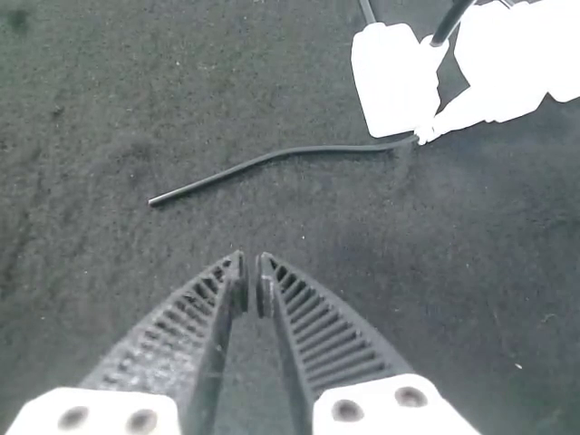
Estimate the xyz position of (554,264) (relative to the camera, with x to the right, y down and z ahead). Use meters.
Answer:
(0.109, 0.021, 0.168)

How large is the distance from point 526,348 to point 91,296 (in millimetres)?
176

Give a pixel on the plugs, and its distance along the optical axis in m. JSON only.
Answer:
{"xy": [394, 76], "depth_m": 0.183}

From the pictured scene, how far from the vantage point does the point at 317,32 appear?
8.71 inches

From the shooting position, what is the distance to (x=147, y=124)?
0.677 ft

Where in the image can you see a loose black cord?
(273, 156)

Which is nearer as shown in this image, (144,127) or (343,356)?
(343,356)

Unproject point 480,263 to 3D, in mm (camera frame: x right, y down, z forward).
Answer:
(80, 21, 170)

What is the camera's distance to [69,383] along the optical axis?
0.537 feet

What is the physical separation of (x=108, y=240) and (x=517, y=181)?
183 mm

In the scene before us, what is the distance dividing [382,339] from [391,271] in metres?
0.081

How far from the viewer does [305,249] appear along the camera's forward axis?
0.176 metres

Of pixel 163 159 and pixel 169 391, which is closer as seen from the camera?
pixel 169 391

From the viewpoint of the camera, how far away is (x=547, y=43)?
0.184 m

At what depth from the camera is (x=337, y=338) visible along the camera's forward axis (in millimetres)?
94

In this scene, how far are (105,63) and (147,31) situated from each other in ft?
0.097

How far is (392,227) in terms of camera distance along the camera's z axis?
178 mm

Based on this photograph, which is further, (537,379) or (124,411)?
(537,379)

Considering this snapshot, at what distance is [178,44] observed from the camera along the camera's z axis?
0.736ft
